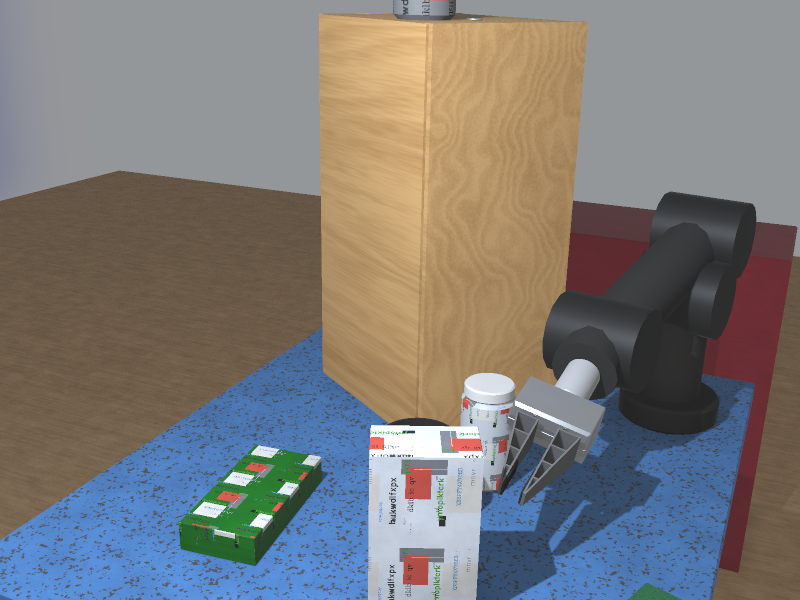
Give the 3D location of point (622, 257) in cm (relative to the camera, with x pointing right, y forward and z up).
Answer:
(53.5, 216.2, 10.2)

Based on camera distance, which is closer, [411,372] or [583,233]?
[411,372]

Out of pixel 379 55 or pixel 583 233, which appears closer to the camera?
pixel 379 55

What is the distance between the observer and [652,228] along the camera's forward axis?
1221 millimetres

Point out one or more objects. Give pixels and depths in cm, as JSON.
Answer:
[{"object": "box", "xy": [424, 512], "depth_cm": 81.6}]

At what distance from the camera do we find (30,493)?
101.28 inches

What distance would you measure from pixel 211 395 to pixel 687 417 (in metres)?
2.263

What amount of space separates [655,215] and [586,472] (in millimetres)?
364

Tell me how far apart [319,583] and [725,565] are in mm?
1706

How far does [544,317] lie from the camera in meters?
1.223

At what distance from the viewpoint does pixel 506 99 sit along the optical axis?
3.543 ft

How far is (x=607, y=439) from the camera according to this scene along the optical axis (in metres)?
1.197

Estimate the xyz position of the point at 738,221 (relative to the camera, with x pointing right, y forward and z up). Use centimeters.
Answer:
(43.8, 116.4, 10.2)

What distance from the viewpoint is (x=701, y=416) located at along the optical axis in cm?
120.6

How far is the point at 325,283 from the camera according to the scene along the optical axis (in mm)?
1327

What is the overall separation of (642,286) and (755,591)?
145.2 centimetres

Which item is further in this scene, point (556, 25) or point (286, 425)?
point (286, 425)

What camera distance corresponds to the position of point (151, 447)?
1154 mm
